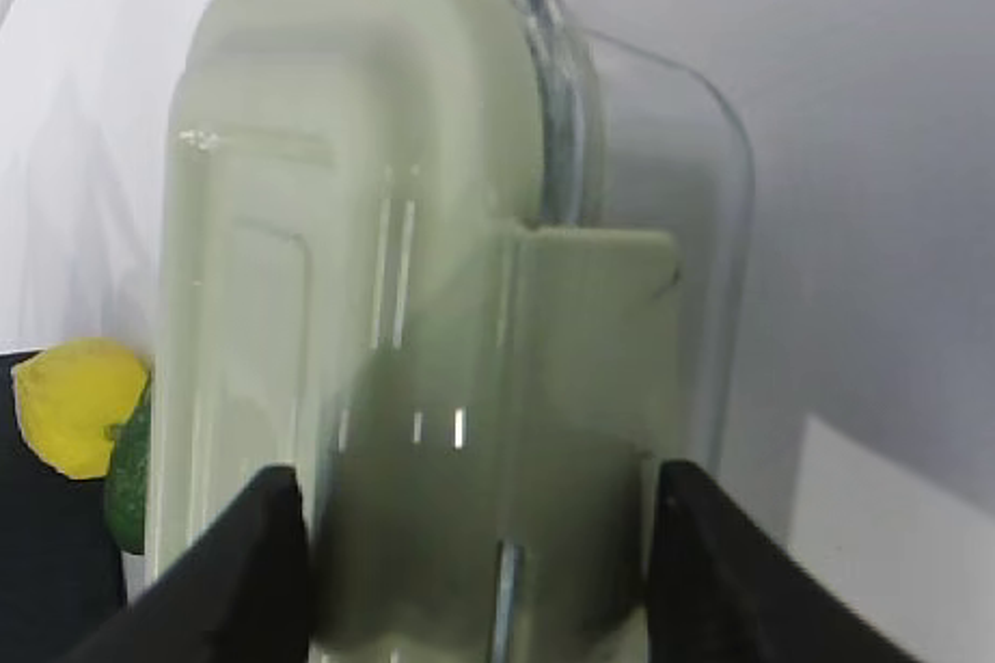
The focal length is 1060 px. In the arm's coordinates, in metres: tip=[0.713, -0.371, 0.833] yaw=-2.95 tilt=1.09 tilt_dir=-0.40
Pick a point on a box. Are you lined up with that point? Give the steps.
Box: at (437, 400)
Spot straight below the gripper: (473, 537)
Gap right in the picture ≈ 0.016 m, after correcting for the viewing angle (in raw pixels, the point is left of the landing spot)
Gap up in the picture ≈ 0.015 m
Picture right, in the arm's axes = (cos(yaw), sin(yaw)) = (cos(-2.95), sin(-2.95)) = (-0.982, -0.190)
Picture up, in the arm's axes = (-sin(yaw), cos(yaw)) = (0.190, -0.982)
Move = gap right · picture right + gap up · picture up = 0.016 · (-0.982, -0.190) + 0.015 · (0.190, -0.982) = (-0.013, -0.018) m
Goal = tip + move = (0.713, -0.371) + (-0.013, -0.018) = (0.700, -0.389) m
Distance to move = √((-0.013)² + (-0.018)²) = 0.022 m
Lined up (within 0.02 m)? 0.022 ≥ 0.02, so no
